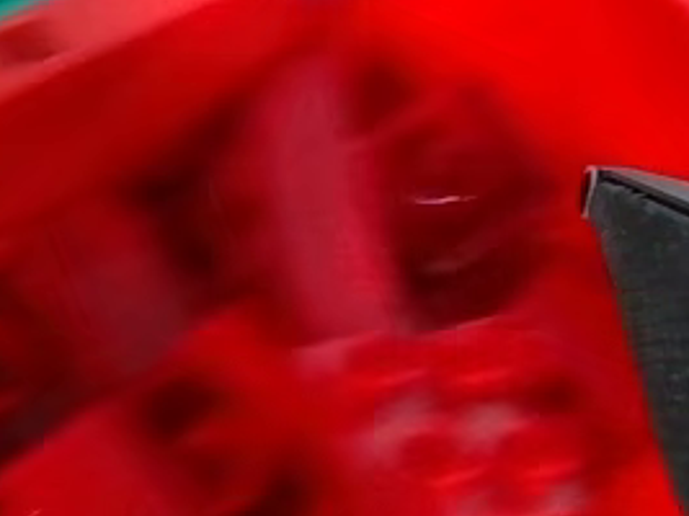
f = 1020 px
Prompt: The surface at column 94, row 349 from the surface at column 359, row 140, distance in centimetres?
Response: 5.9

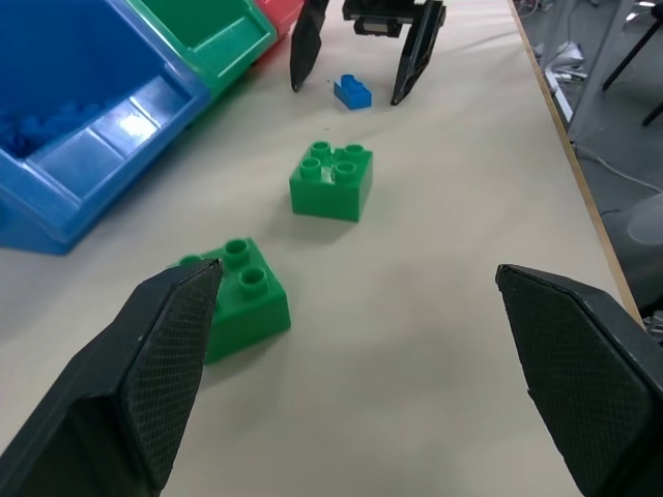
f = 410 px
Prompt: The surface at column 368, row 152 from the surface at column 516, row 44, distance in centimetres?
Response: 25.8

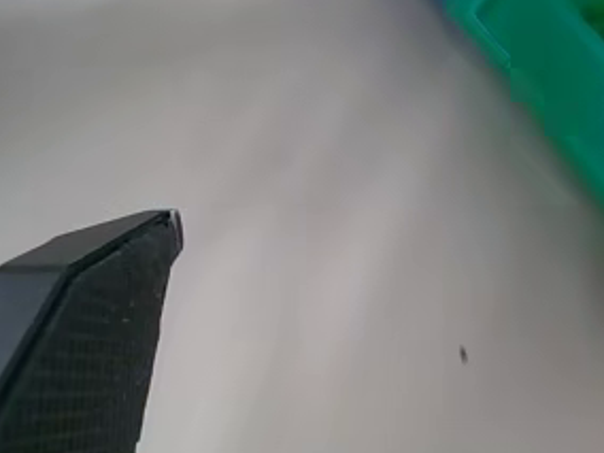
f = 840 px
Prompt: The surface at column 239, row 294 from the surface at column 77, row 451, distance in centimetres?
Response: 16.7

